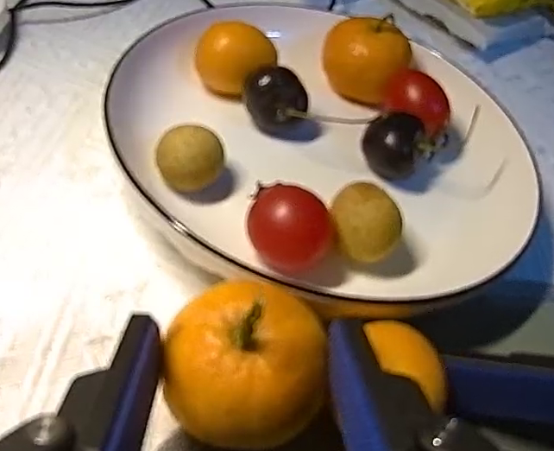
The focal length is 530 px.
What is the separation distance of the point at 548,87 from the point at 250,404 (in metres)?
0.317

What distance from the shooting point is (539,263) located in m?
0.210

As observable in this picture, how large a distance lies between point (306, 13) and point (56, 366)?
20.5 cm

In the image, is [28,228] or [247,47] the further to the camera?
[247,47]

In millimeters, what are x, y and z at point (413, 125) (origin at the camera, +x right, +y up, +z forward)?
(55, 39, 203)

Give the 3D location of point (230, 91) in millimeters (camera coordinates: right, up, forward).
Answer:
(-20, 58, 222)

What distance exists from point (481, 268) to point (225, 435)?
0.104m

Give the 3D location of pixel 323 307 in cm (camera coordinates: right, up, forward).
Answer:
(1.3, -2.3, 14.9)

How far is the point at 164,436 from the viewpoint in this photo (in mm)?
133

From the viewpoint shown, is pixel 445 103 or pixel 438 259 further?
pixel 445 103

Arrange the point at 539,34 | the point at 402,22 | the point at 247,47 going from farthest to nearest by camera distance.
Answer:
the point at 539,34 > the point at 402,22 > the point at 247,47

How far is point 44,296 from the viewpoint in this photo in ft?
0.503

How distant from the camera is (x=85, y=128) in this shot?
209 millimetres

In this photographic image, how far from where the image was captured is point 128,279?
16.6cm

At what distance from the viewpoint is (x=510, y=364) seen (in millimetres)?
133

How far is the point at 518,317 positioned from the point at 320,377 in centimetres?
10.1

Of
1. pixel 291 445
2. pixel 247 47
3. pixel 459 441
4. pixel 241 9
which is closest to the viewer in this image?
pixel 459 441

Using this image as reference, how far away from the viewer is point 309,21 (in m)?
0.256

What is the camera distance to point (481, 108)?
23.7 centimetres

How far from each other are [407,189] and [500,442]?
10.8 centimetres

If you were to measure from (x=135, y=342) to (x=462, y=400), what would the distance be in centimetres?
9.5

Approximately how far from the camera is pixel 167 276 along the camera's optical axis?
0.558ft

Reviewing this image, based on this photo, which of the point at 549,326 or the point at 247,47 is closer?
the point at 549,326
